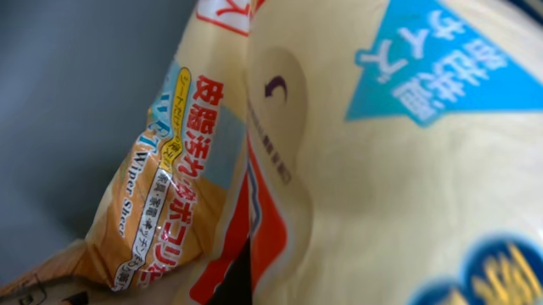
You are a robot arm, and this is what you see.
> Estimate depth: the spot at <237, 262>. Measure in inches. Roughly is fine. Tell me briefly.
The spot at <237, 262> appears at a camera distance of 3 in.
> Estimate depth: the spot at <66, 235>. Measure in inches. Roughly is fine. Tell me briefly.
The spot at <66, 235> appears at a camera distance of 5 in.
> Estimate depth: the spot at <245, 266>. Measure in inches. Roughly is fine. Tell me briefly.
The spot at <245, 266> appears at a camera distance of 3 in.
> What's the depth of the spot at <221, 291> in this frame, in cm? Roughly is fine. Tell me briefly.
In camera coordinates, the spot at <221, 291> has a depth of 6 cm.
